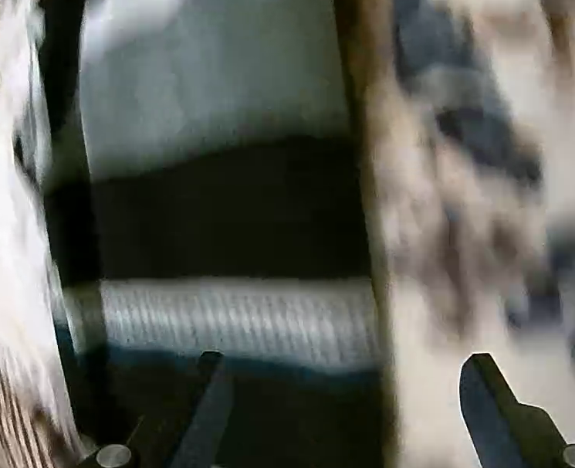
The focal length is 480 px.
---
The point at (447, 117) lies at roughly nineteen centimetres from the camera.
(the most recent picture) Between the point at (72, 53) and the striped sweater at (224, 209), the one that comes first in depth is the striped sweater at (224, 209).
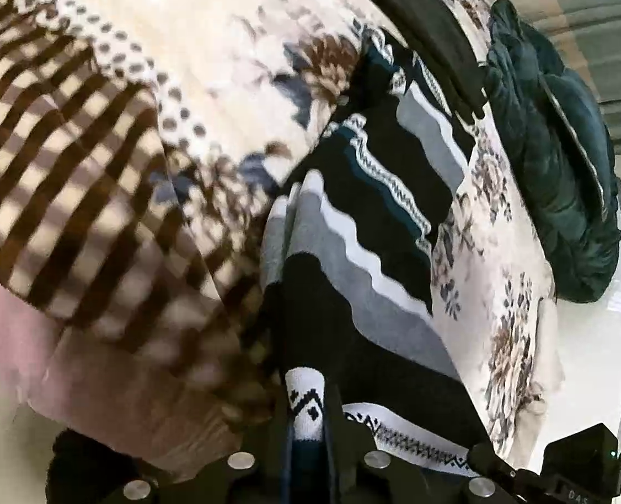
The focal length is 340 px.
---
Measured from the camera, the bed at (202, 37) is twenty-five centimetres away.
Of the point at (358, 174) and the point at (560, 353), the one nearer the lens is the point at (358, 174).
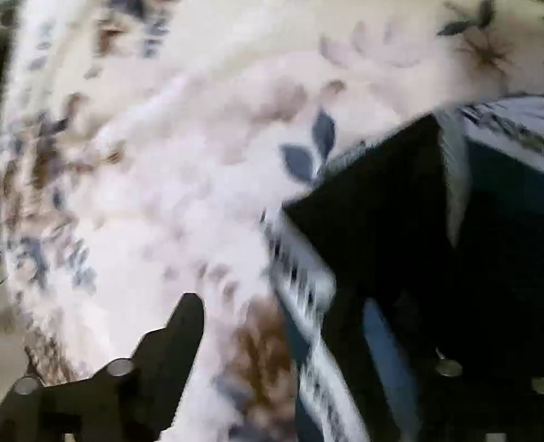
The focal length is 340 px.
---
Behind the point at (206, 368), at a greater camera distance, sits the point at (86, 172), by six centimetres.
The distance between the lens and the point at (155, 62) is twenty-four centimetres.
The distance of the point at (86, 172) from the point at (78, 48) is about fifteen centimetres.
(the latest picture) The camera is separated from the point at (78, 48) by thirty centimetres.
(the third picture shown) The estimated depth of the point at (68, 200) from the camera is thirty-four centimetres.
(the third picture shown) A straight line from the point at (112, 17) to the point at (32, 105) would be twenty-three centimetres long.
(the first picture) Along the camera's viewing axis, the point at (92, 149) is twenty-seven centimetres out.
